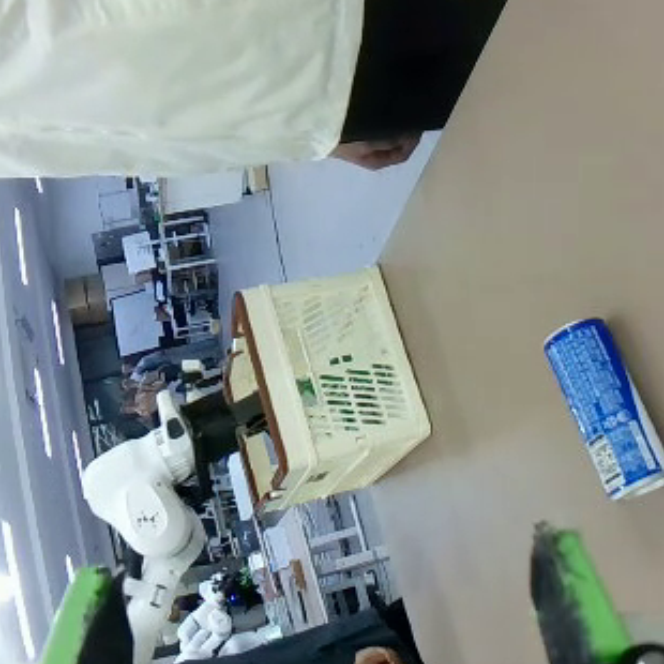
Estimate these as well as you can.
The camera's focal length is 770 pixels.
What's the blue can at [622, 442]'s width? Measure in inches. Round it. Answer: 2 inches.
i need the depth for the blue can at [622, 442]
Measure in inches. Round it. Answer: 21 inches.
